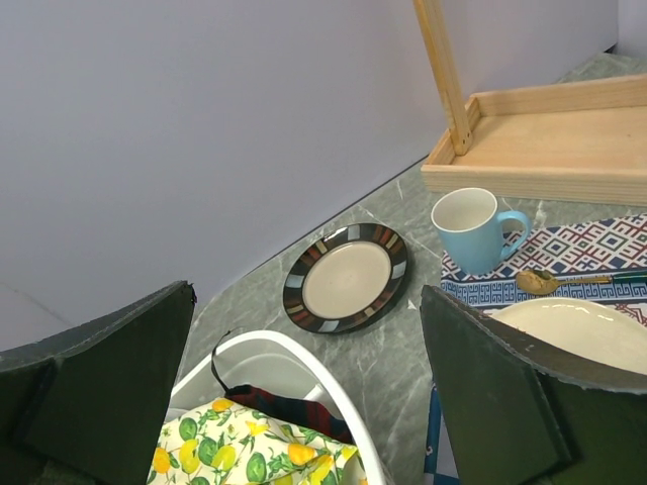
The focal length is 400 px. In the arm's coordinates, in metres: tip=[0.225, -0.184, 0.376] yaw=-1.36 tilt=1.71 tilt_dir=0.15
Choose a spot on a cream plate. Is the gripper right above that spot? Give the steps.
Cream plate: at (587, 328)
Spot straight below the gripper: below the image
Error right in the image ~ 0.168 m
Error up in the image ~ 0.167 m
Image right, in the arm's axes = (cos(yaw), sin(yaw)) = (cos(-1.36), sin(-1.36)) = (0.209, -0.978)
Image up, in the arm's axes = (-sin(yaw), cos(yaw)) = (0.978, 0.209)
Move = error right * image right + error up * image up = 0.168 * (0.209, -0.978) + 0.167 * (0.978, 0.209) = (0.198, -0.129) m
New position = tip + move = (0.225, -0.184) + (0.198, -0.129) = (0.423, -0.313) m
Distance to move = sqrt(0.198**2 + (-0.129)**2) = 0.236 m
Lined up (within 0.02 m)? 0.236 >= 0.02, so no
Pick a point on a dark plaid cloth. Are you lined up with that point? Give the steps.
Dark plaid cloth: at (308, 414)
Spot straight below the gripper: below the image
Error right in the image ~ -0.128 m
Error up in the image ~ 0.088 m
Image right, in the arm's axes = (cos(yaw), sin(yaw)) = (cos(-1.36), sin(-1.36)) = (0.209, -0.978)
Image up, in the arm's axes = (-sin(yaw), cos(yaw)) = (0.978, 0.209)
Move = error right * image right + error up * image up = -0.128 * (0.209, -0.978) + 0.088 * (0.978, 0.209) = (0.059, 0.144) m
New position = tip + move = (0.225, -0.184) + (0.059, 0.144) = (0.284, -0.040) m
Distance to move = sqrt(0.059**2 + 0.144**2) = 0.156 m
Lined up (within 0.02 m)? 0.156 >= 0.02, so no
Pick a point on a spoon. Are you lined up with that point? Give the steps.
Spoon: at (536, 282)
Spot straight below the gripper: below the image
Error right in the image ~ 0.139 m
Error up in the image ~ 0.236 m
Image right, in the arm's axes = (cos(yaw), sin(yaw)) = (cos(-1.36), sin(-1.36)) = (0.209, -0.978)
Image up, in the arm's axes = (-sin(yaw), cos(yaw)) = (0.978, 0.209)
Move = error right * image right + error up * image up = 0.139 * (0.209, -0.978) + 0.236 * (0.978, 0.209) = (0.260, -0.087) m
New position = tip + move = (0.225, -0.184) + (0.260, -0.087) = (0.485, -0.271) m
Distance to move = sqrt(0.260**2 + (-0.087)**2) = 0.274 m
Lined up (within 0.02 m)? 0.274 >= 0.02, so no
